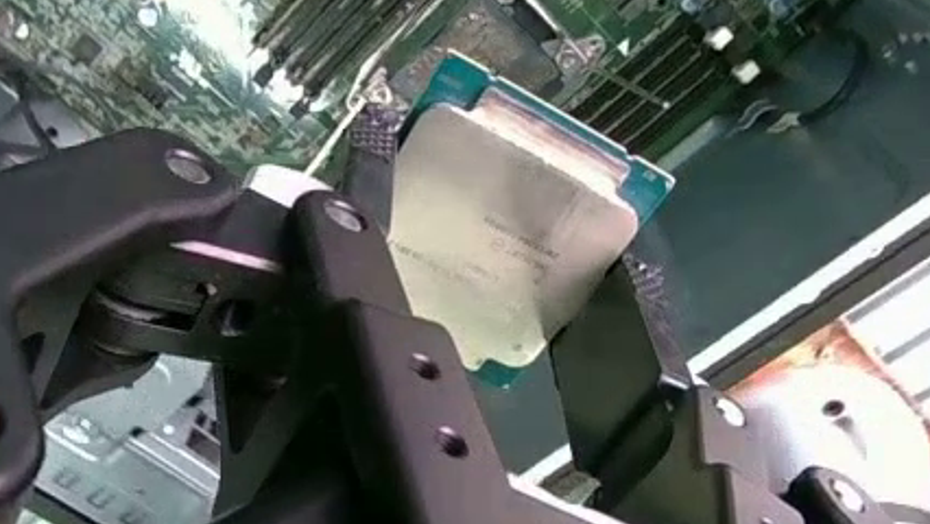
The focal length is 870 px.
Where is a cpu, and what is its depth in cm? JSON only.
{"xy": [507, 247], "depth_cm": 14.6}
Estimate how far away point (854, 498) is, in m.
0.113
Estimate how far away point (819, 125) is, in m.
0.337
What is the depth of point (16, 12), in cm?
37.6
